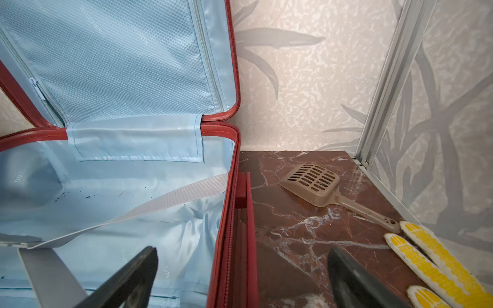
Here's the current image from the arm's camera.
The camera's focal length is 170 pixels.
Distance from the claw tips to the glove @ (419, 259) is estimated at two hundred seventy-six millimetres.
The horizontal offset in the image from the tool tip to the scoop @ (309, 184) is one hundred twenty-six millimetres right.
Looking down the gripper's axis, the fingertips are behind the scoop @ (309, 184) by two hundred six millimetres.
